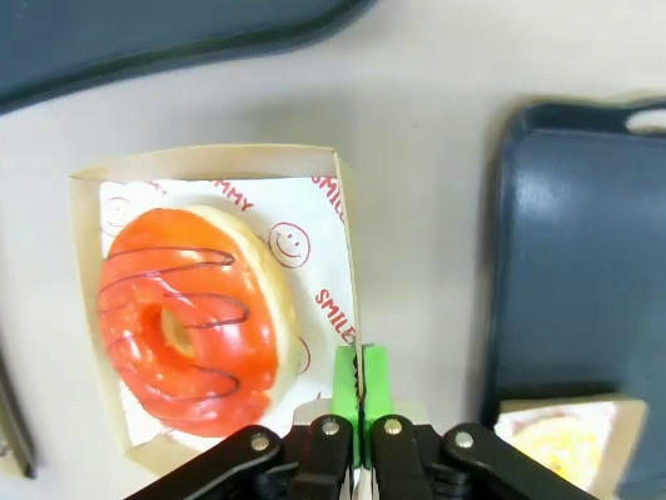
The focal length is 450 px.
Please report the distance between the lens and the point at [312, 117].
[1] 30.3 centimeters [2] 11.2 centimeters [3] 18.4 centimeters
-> 1
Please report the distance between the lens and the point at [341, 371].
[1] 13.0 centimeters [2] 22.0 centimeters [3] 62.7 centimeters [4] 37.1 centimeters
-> 1
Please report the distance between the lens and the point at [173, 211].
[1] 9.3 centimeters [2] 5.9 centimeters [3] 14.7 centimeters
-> 3
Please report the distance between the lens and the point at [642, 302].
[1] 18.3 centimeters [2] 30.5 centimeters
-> 2
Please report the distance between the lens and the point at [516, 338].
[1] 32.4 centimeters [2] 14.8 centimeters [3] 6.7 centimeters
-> 1
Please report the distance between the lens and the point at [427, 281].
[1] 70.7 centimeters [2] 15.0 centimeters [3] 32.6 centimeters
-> 3
